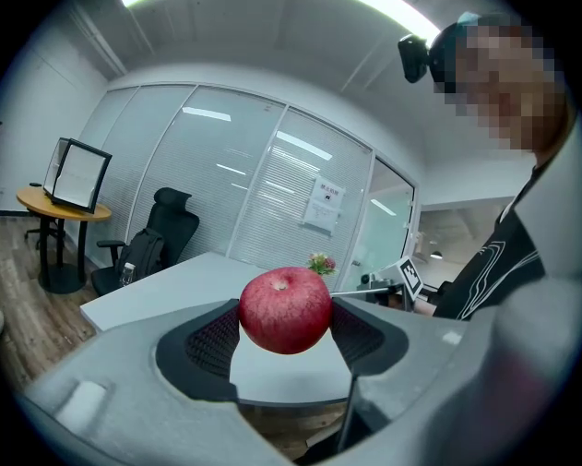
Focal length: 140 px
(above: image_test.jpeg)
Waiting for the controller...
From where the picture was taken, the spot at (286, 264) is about 1.3 m away.
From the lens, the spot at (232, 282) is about 0.7 m away.
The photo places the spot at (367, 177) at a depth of 1.4 m.
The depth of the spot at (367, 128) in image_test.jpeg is 1.4 m.
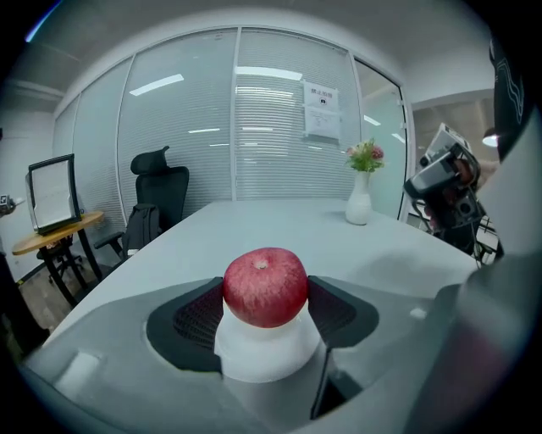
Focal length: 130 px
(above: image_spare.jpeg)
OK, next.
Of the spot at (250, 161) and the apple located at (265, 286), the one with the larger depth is the spot at (250, 161).
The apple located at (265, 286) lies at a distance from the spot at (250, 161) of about 0.9 m.
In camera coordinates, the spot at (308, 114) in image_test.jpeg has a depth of 1.2 m.
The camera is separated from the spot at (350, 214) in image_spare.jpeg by 0.5 m.
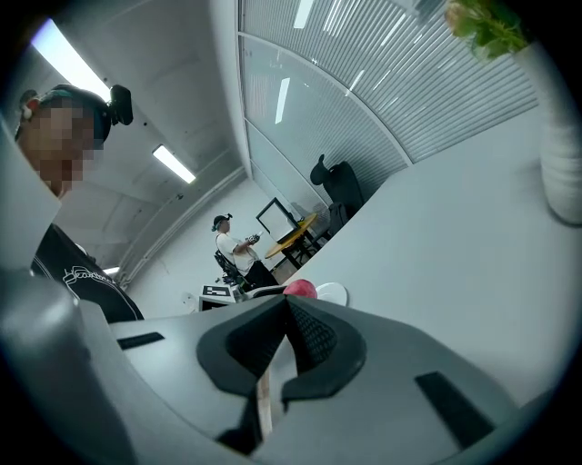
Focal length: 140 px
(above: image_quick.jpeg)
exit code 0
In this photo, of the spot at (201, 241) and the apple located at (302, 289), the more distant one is the spot at (201, 241).
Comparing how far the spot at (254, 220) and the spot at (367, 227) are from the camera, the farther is the spot at (254, 220).
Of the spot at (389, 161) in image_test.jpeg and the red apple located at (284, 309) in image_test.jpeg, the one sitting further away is the spot at (389, 161) in image_test.jpeg.
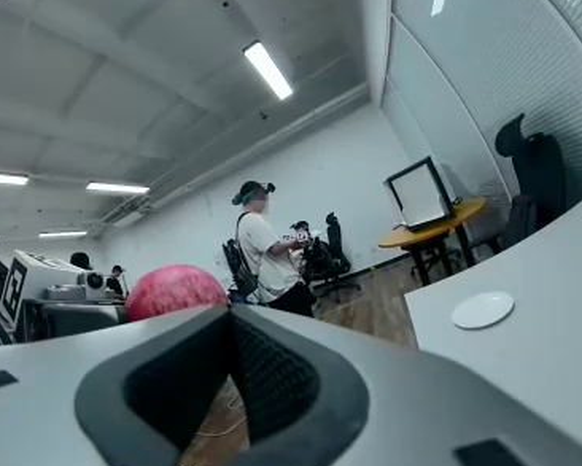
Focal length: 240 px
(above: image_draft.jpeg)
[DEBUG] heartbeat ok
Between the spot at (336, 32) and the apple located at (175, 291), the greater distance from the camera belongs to the spot at (336, 32).
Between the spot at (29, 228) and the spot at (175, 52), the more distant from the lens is the spot at (29, 228).
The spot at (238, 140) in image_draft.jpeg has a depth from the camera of 4.7 m.
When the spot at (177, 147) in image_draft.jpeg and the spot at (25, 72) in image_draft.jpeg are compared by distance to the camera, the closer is the spot at (25, 72) in image_draft.jpeg.
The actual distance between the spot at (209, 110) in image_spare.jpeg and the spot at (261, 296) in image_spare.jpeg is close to 1.1 m.
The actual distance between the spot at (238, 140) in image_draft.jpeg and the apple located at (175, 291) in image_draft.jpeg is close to 5.0 m.
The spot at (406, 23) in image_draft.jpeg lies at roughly 1.5 m from the camera.
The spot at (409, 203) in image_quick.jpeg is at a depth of 0.4 m.
